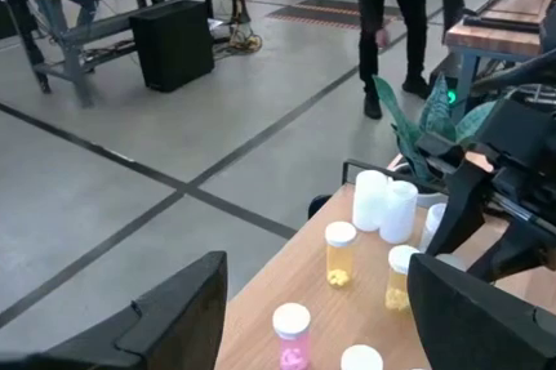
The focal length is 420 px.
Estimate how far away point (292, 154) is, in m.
2.554
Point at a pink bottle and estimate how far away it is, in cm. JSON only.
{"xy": [292, 315], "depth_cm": 29.9}
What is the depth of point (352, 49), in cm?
403.1
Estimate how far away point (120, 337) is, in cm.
6.3
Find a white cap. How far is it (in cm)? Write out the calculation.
Position in the image: (360, 364)
Edges: (341, 365), (382, 365)
Span in the image = 382 − 341 = 41 px
Actual span ≈ 2.6 cm
Depth = focal length × actual span ÷ span in the image = 420 × 2.6 ÷ 41 = 26.6 cm
